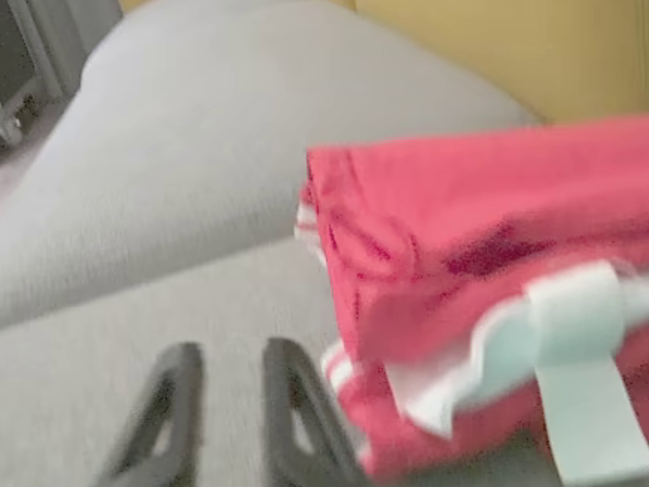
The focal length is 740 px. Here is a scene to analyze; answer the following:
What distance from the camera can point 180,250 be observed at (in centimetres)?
59.6

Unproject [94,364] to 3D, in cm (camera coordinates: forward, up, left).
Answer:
(34.7, -5.9, 11.3)

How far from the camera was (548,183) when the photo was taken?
0.258 m

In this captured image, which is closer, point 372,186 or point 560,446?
point 560,446

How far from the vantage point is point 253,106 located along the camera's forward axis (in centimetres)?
77.9

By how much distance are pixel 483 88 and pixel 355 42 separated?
0.302 metres

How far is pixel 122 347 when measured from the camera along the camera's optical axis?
35.5 centimetres

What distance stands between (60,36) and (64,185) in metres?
2.994

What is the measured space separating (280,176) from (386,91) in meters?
0.173

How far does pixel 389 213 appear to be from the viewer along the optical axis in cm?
26.2

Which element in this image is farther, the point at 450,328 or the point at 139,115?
the point at 139,115

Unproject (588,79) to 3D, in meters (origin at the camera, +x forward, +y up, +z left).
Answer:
(0.619, 0.127, -0.204)

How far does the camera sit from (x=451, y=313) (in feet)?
0.735

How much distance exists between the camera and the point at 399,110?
2.242 ft

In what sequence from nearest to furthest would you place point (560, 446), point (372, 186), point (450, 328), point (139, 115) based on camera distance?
point (560, 446)
point (450, 328)
point (372, 186)
point (139, 115)

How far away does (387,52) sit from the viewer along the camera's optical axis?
2.928ft

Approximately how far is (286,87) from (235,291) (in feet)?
1.546
